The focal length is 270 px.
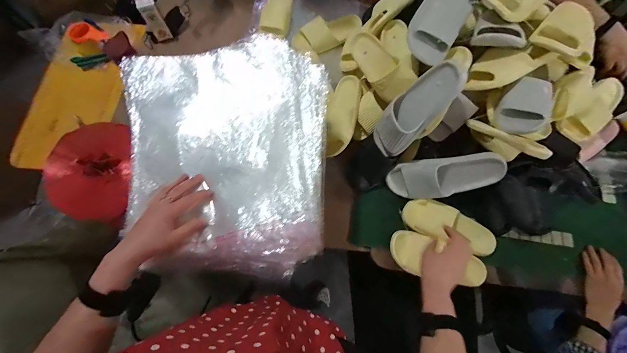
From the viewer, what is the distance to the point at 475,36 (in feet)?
2.16

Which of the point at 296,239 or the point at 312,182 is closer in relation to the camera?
the point at 296,239

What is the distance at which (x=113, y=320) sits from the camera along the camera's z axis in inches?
15.72

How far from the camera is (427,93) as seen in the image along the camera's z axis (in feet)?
2.13

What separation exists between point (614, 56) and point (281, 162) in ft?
3.95

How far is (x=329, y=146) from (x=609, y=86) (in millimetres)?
875

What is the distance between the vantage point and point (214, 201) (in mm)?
510

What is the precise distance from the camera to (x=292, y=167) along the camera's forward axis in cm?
47.4

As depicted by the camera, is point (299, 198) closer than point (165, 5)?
Yes

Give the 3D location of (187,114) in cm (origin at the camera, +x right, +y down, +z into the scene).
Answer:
(-25.3, -12.3, 53.9)

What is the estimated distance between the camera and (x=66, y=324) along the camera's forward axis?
36.7cm

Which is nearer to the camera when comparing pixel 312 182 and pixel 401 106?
pixel 312 182

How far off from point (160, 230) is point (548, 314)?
113.7 centimetres

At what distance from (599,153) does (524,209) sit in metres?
0.42

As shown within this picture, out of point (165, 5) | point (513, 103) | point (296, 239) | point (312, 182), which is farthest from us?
point (165, 5)

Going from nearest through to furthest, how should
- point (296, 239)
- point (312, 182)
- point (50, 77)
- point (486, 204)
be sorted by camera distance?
point (296, 239) → point (312, 182) → point (486, 204) → point (50, 77)

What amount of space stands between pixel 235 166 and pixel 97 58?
0.83 metres

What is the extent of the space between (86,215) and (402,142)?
38.30 inches

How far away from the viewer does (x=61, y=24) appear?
101.6 centimetres

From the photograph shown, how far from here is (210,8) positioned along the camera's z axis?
1.05 m

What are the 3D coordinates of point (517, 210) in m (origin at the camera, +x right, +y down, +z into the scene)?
(0.583, 0.096, 0.769)

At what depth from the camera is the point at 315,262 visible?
4.626ft

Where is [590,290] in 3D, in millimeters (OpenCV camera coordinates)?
(779, 321, 757)
